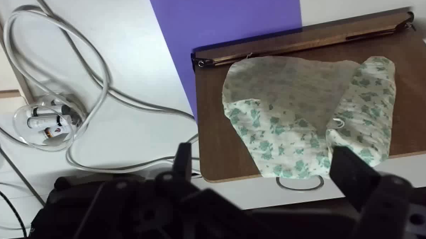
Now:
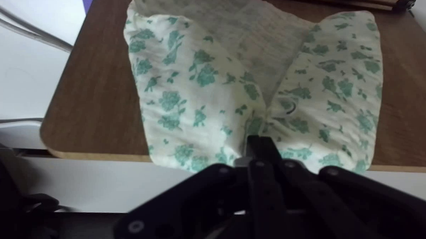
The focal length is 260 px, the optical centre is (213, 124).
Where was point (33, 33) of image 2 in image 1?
[158, 109]
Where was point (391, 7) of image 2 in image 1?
[392, 32]
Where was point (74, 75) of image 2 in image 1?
[204, 140]
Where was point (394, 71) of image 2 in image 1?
[396, 86]
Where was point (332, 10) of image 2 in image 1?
[346, 47]
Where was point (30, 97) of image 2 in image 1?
[159, 145]
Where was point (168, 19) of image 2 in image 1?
[245, 102]
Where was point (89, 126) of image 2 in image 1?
[220, 165]
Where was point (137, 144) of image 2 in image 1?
[245, 169]
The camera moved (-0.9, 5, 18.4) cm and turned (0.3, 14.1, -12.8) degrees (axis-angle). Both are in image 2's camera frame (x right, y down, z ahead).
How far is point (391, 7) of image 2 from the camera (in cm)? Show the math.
Match in image 1: (392, 32)
Lens distortion: small
Without the rotation = (392, 32) rotated by (-0.3, -14.1, 12.8) degrees = (323, 75)
Shift in x = 323 - 391 = -68 px
Pixels from centre = 323 - 213 = 110 px
Depth = (focal length * move right - pixels from centre * move ahead) / shift = (260 * (-0.9) - 110 * 18.4) / (-68) = (-234 - 2024) / (-68) = -2258 / (-68) = 33.2 cm
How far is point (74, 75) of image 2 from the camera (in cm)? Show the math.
Match in image 1: (204, 140)
Lens distortion: small
Without the rotation = (204, 140) rotated by (-0.3, -14.1, 12.8) degrees = (135, 132)
Shift in x = 135 - 74 = 61 px
Pixels from centre = 135 - 213 = -78 px
Depth = (focal length * move right - pixels from centre * move ahead) / shift = (260 * (-0.9) - (-78) * 18.4) / 61 = (-234 - (-1435.2)) / 61 = 1201.2 / 61 = 19.7 cm
